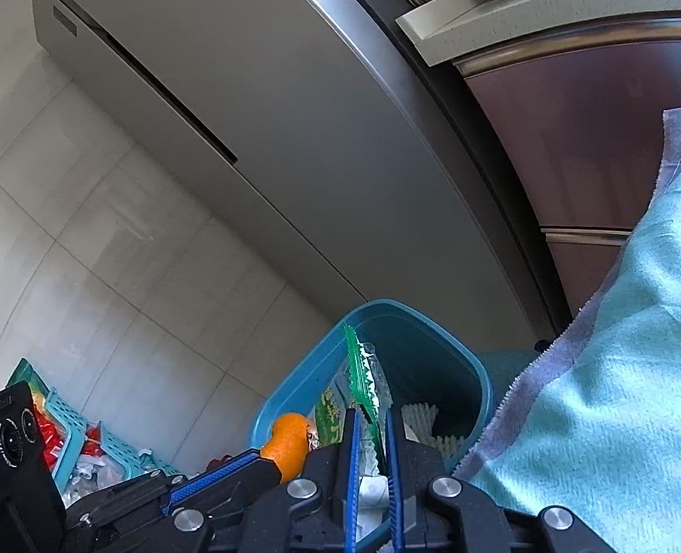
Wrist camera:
Of the surface at <403, 284> and the surface at <170, 360>, which sits deeper in the scene?
A. the surface at <403, 284> B. the surface at <170, 360>
-> B
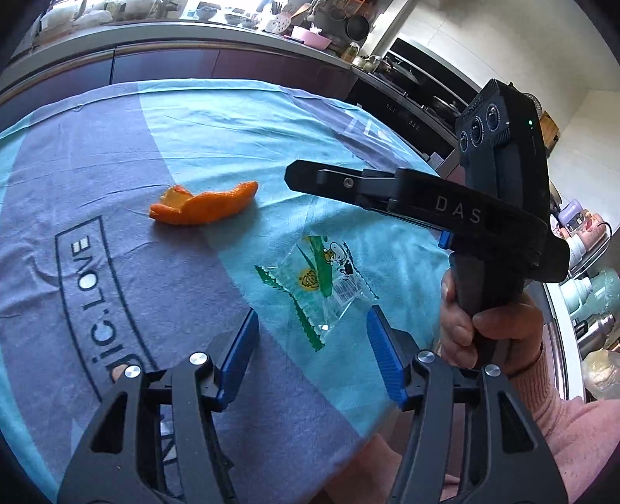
Of the surface at <465, 296> and the surface at <361, 212>, which sits deeper in the scene?
A. the surface at <361, 212> B. the surface at <465, 296>
-> A
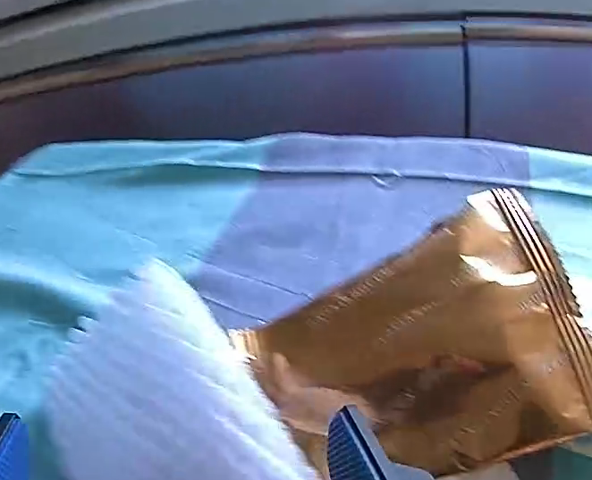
Of the surface at <363, 154> and the surface at <266, 447>, which sits deeper in the scene?
A. the surface at <266, 447> B. the surface at <363, 154>
-> B
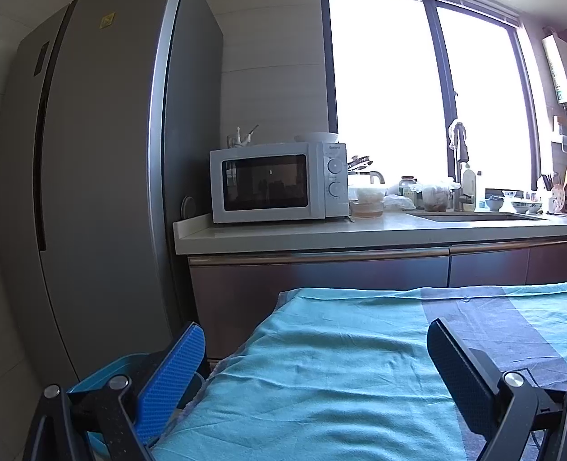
Of the surface at <513, 315> and the surface at <292, 273>, which sits deeper in the scene?
A. the surface at <513, 315> B. the surface at <292, 273>
-> B
